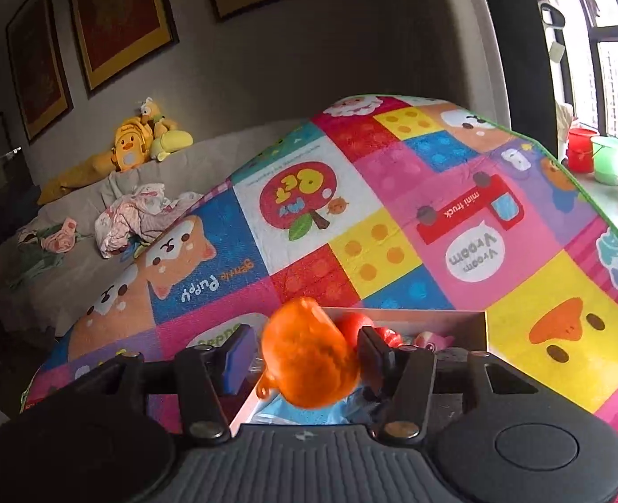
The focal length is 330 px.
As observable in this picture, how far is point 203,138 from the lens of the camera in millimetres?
1398

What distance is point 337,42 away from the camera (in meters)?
1.080

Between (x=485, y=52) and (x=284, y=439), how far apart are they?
2.461 ft

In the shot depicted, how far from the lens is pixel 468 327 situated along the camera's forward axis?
0.288 metres

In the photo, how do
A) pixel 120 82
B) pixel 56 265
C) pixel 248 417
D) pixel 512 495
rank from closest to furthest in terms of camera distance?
pixel 512 495 < pixel 248 417 < pixel 56 265 < pixel 120 82

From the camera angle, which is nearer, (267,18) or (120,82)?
(267,18)

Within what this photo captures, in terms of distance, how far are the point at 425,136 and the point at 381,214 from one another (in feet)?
0.592

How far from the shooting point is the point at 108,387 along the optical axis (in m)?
0.074

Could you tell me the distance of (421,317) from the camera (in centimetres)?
31.1

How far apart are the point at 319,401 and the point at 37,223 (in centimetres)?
237.0

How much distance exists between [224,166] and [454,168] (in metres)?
0.946

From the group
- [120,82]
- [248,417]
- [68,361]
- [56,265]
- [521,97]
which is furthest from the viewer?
[120,82]

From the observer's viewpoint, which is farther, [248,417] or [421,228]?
[421,228]

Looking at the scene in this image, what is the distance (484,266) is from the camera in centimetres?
39.8

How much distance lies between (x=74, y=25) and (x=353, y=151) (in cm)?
200.0

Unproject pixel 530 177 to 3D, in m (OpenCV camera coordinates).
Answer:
(0.337, -0.112, 0.412)

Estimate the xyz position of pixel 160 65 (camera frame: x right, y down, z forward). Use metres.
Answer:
(-0.704, -0.888, 1.288)

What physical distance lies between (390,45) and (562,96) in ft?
9.674

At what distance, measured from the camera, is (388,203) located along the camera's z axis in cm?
46.3

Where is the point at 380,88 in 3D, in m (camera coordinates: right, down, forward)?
(0.273, -0.616, 1.124)

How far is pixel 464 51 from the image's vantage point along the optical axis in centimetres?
53.6

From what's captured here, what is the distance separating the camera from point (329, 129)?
58.1 cm

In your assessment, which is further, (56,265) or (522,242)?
(56,265)
